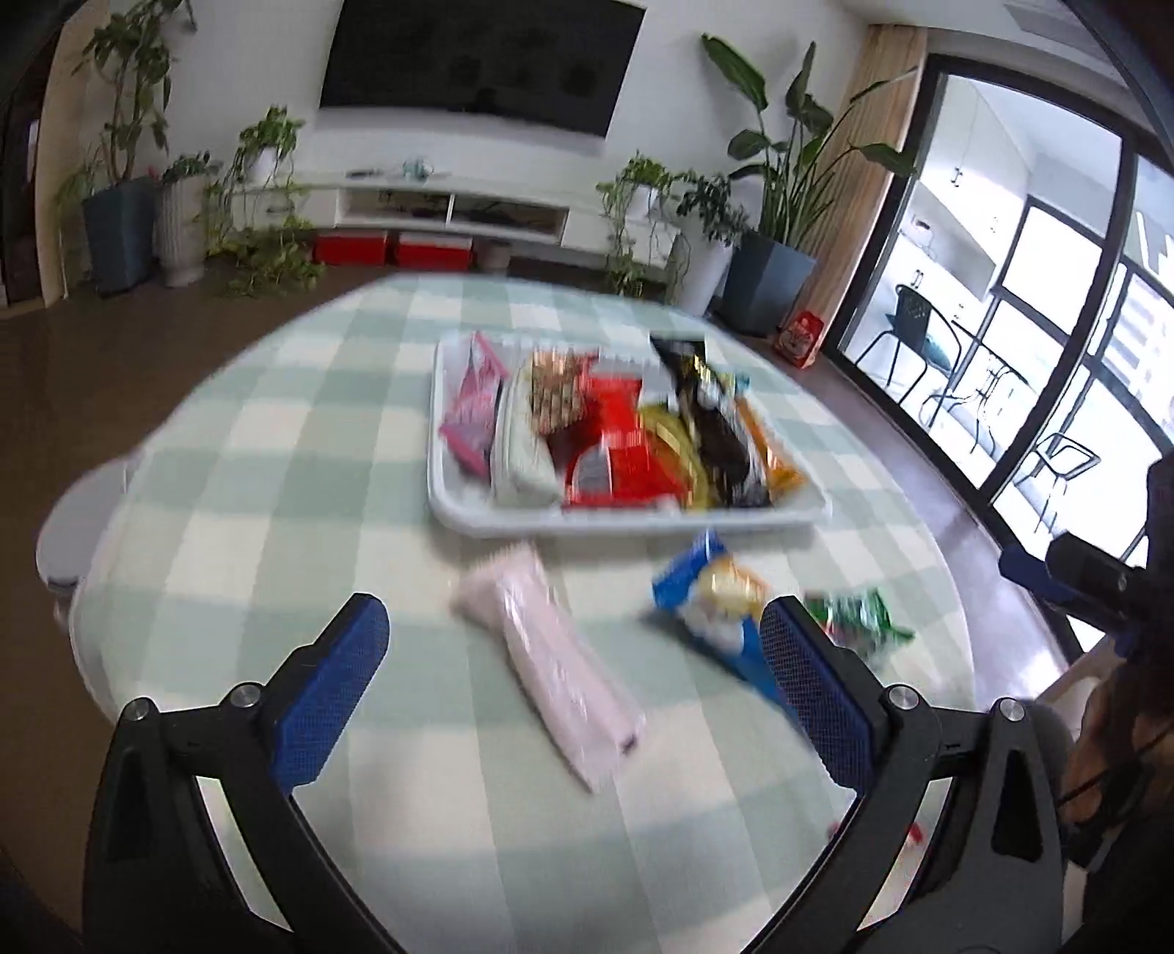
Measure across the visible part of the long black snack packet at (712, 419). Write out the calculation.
Real size ≈ 3.8 cm
Endpoints: (687, 430), (736, 409)
Size in the image = sqrt((736 - 687)^2 + (430 - 409)^2) = 53 px
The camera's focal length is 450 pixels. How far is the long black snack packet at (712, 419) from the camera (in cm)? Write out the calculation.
Distance from the camera = focal length * real size / size in the image = 450 * 3.8 / 53 = 32.3 cm
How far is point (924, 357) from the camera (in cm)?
203.8
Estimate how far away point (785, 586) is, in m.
0.267
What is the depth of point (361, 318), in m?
0.390
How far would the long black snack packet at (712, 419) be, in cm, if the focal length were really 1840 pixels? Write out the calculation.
Distance from the camera = focal length * real size / size in the image = 1840 * 3.8 / 53 = 131.9 cm
